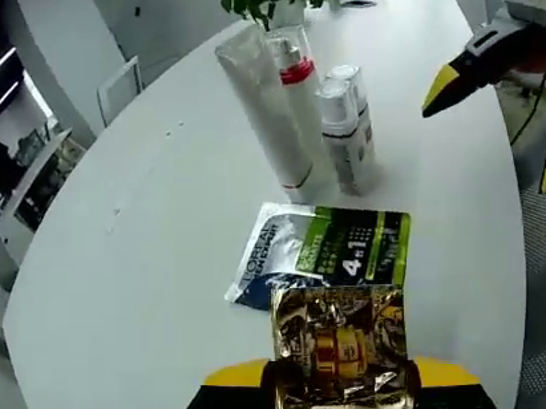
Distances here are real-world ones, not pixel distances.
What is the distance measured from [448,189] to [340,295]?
204 mm

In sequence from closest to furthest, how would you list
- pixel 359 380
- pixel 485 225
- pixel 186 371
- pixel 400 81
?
pixel 359 380 → pixel 485 225 → pixel 186 371 → pixel 400 81

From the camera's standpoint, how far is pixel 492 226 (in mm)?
204

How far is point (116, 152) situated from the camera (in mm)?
679

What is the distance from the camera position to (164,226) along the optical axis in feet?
1.250

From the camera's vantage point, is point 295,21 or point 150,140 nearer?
point 150,140

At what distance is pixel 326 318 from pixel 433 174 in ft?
0.741

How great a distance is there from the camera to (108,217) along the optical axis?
479 millimetres

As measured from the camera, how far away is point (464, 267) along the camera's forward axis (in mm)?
194

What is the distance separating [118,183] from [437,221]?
1.918ft

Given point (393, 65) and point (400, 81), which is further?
point (393, 65)

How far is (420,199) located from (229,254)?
21.0 cm

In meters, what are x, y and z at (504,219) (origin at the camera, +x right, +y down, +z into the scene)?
(0.218, 0.009, 0.202)

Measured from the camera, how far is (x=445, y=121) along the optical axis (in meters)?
0.310

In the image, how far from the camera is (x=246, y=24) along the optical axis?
3.930ft

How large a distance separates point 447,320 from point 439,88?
19.1 centimetres

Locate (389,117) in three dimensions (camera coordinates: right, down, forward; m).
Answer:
(0.155, -0.124, 0.350)

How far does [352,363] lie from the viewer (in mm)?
106

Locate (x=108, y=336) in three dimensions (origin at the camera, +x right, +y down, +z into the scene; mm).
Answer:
(-237, 164, 304)

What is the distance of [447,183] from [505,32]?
6.73 inches

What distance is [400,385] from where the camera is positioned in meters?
0.097

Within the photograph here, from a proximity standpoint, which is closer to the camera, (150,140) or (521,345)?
(521,345)

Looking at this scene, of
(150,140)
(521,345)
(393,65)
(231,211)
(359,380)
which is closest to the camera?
(359,380)
